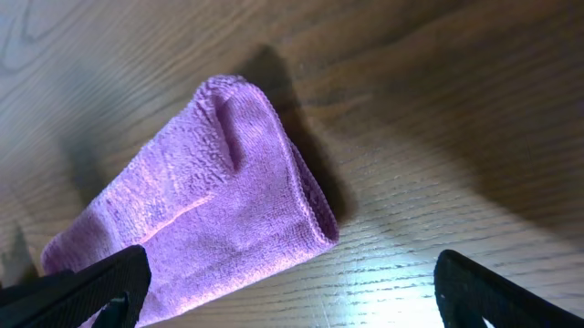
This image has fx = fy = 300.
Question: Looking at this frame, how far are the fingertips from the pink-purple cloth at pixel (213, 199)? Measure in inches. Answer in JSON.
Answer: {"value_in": 4.0}

